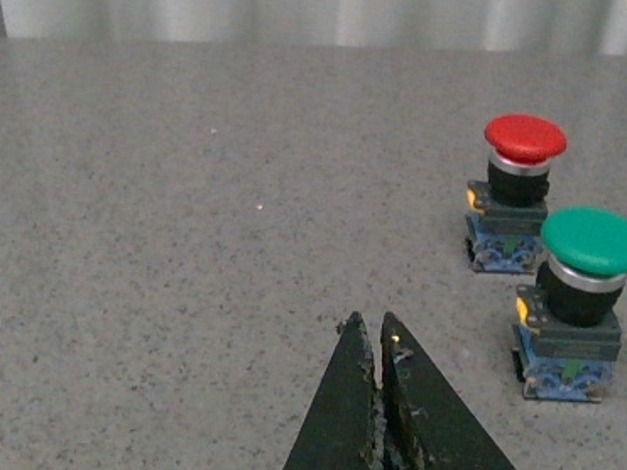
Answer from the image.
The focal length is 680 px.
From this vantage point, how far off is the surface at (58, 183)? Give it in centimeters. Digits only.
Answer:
40.4
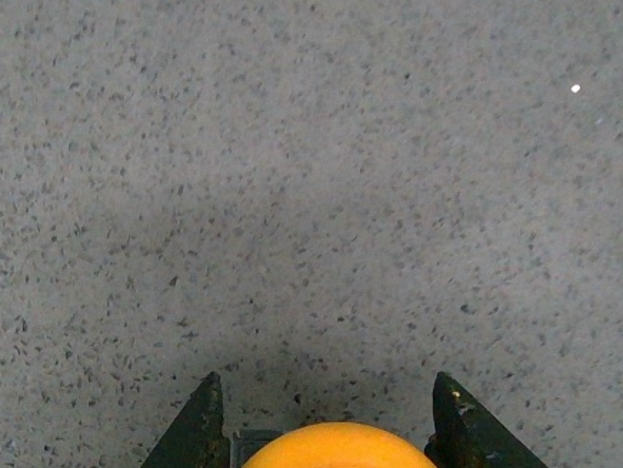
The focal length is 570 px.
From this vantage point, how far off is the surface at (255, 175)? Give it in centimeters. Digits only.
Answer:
19.3
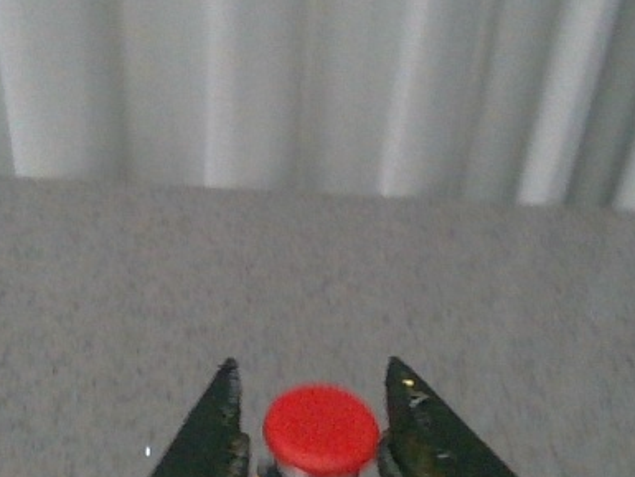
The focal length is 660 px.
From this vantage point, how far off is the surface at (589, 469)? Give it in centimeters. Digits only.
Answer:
30.8
